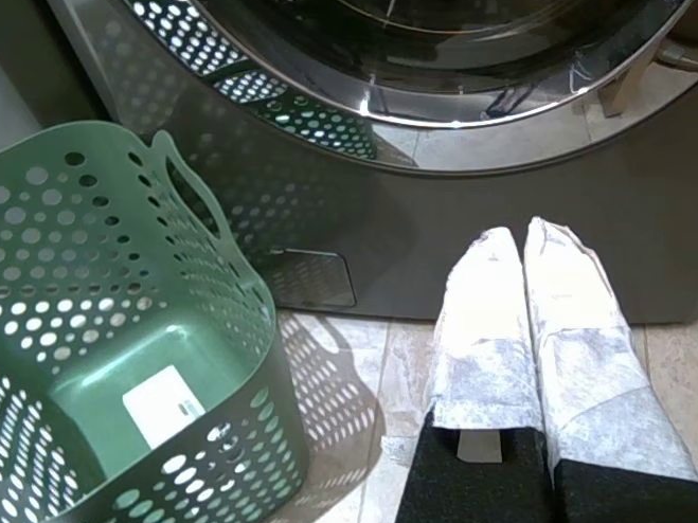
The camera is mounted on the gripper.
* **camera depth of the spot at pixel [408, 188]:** 69.2 centimetres
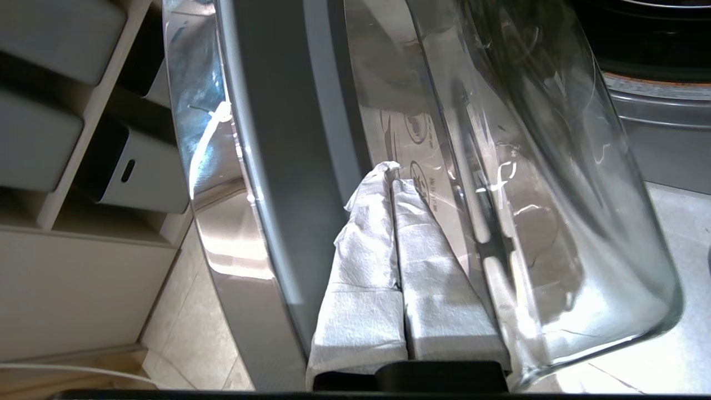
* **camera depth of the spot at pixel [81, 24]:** 90.4 centimetres
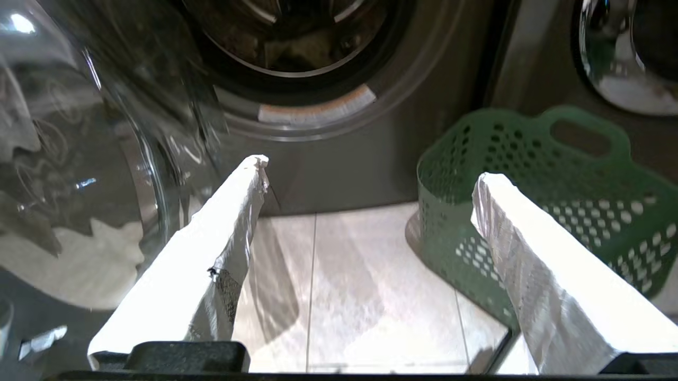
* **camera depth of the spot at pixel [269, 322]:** 77.7 centimetres
